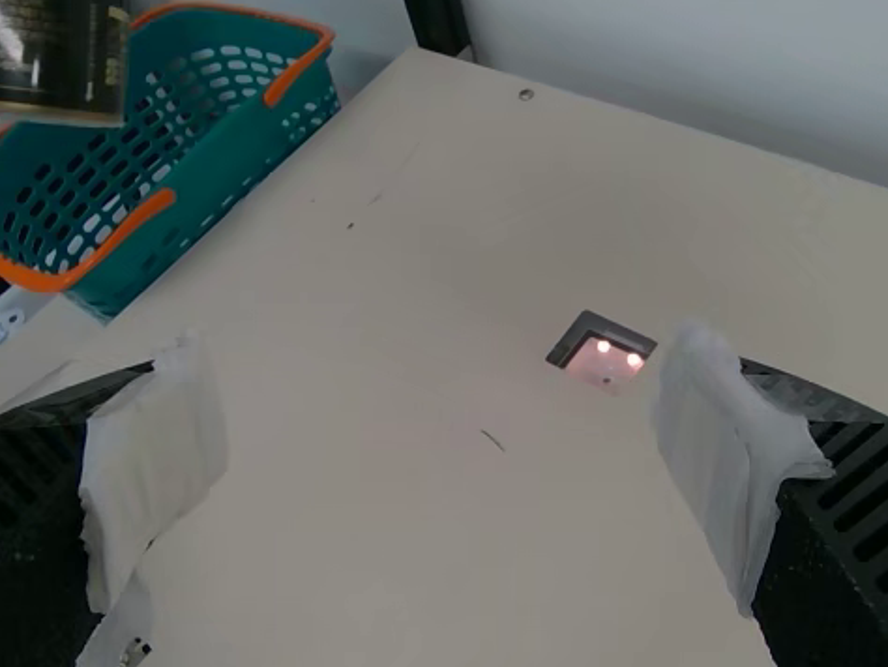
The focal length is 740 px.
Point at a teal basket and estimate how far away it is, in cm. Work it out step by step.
Pixel: (77, 212)
Edge pixels: (2, 274), (280, 17)
Apparent size = √((280 − 2)² + (274 − 17)²) = 379 px
Actual size ≈ 38.6 cm
Depth = focal length × actual size / apparent size = 740 × 38.6 / 379 = 75.4 cm
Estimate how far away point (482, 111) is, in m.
0.681
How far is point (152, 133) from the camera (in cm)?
85.0
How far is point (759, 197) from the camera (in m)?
0.558
